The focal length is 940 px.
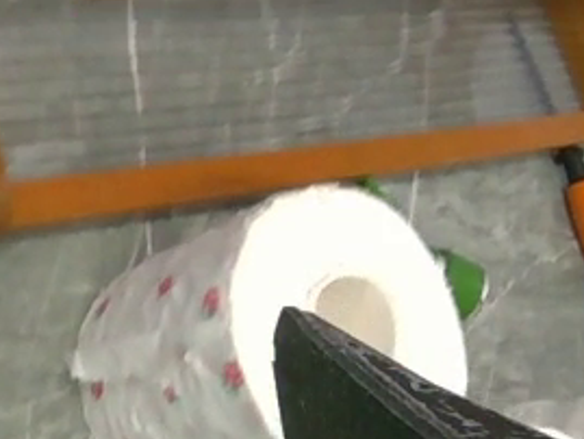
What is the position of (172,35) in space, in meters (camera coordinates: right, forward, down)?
(-0.063, 0.496, -0.097)

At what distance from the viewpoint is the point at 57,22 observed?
451mm

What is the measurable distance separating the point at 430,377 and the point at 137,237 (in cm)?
15.0

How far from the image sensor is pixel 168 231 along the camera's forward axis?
18.04 inches

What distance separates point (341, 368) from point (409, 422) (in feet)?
0.071

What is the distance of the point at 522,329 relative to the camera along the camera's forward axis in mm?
603

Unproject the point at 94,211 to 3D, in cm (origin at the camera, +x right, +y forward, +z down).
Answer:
(-8.5, 40.3, -0.3)

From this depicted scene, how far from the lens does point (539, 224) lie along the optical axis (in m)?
0.644

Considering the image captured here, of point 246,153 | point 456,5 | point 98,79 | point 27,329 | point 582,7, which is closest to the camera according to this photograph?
point 27,329

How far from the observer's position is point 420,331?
14.78 inches

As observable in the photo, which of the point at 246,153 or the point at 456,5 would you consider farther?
the point at 456,5

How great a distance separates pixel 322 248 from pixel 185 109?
161 millimetres

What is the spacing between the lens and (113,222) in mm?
439

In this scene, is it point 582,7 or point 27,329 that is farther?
point 582,7

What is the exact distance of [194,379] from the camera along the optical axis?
0.336m

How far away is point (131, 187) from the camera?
42.0 cm

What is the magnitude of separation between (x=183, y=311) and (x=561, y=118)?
0.383 meters

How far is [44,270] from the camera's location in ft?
1.338

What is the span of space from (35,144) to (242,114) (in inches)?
5.07

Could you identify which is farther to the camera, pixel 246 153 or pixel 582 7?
pixel 582 7

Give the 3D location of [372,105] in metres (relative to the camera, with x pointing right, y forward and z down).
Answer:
(0.043, 0.578, -0.067)

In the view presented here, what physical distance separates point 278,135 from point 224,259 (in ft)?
0.653

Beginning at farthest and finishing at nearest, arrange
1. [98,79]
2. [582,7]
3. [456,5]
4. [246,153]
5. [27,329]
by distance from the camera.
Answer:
1. [582,7]
2. [456,5]
3. [246,153]
4. [98,79]
5. [27,329]
